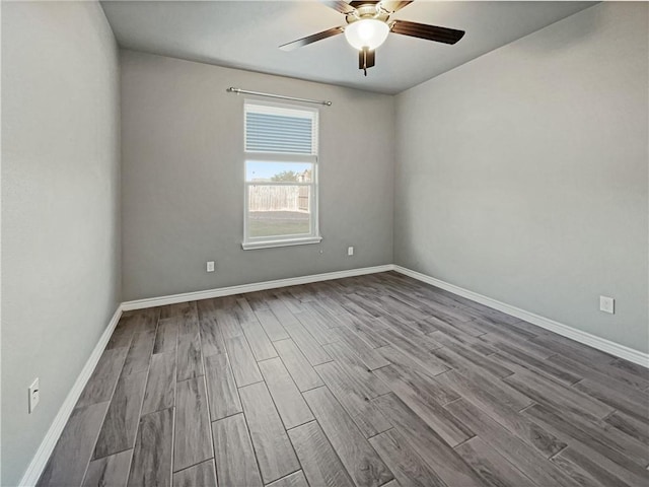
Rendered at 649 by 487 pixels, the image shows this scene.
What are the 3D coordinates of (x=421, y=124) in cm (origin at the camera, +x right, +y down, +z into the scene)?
(130, -159, 422)

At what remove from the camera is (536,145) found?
9.43 ft

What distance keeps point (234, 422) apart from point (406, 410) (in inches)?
37.2

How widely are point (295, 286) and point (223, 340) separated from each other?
1.58 meters

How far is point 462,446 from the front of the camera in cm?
152

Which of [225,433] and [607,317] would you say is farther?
[607,317]

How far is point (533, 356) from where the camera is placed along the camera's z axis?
2381mm

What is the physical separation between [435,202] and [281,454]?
345 centimetres

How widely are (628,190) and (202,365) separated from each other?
3.36 m

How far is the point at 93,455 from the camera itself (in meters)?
1.46

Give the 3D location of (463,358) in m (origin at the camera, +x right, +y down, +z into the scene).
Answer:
(1.03, 0.85, 2.34)

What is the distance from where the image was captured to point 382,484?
1321 millimetres

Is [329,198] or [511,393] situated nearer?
[511,393]

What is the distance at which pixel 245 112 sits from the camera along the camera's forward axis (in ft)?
12.3

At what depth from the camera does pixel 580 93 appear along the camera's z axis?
253 centimetres

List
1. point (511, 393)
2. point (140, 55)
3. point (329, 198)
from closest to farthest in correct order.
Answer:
1. point (511, 393)
2. point (140, 55)
3. point (329, 198)

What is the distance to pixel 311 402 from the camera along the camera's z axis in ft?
6.09

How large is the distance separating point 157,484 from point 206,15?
305cm

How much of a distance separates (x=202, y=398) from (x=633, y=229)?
10.5 ft

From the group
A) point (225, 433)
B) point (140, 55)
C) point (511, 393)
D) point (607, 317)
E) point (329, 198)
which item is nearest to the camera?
point (225, 433)

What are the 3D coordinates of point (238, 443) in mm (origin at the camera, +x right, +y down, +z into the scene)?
(-419, 980, 1543)

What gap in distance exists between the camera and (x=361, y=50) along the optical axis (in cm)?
222

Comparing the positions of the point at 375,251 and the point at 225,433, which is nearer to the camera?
the point at 225,433
